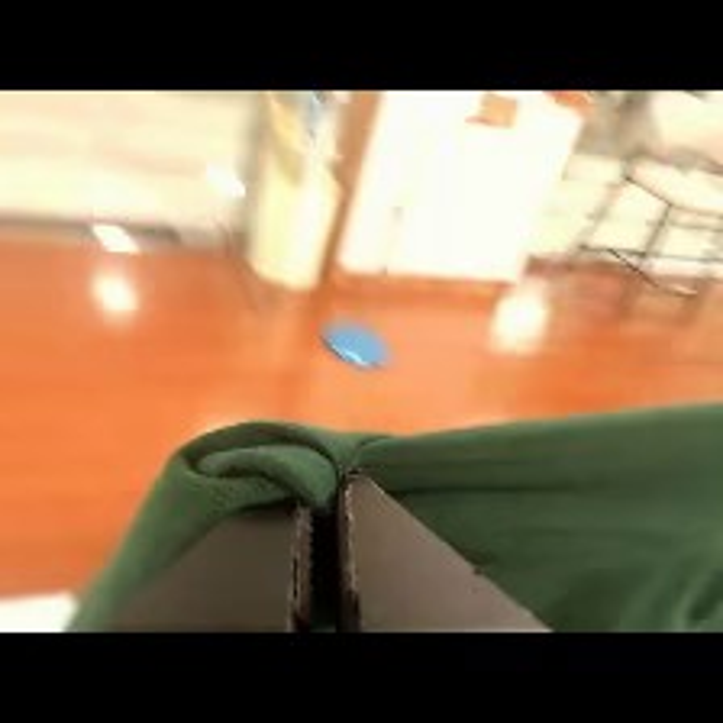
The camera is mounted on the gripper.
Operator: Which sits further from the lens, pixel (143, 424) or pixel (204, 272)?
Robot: pixel (204, 272)
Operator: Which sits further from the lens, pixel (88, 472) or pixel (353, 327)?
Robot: pixel (353, 327)
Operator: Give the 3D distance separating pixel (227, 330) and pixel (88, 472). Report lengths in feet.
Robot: 1.4
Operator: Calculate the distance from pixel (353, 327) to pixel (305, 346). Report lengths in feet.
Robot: 0.4
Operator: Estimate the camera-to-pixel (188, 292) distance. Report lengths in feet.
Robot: 4.6
